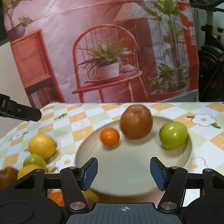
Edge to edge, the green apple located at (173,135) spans 2in.
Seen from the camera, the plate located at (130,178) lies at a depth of 9in.
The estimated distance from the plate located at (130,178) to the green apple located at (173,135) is 4in.
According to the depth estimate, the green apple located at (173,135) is 9in from the camera.
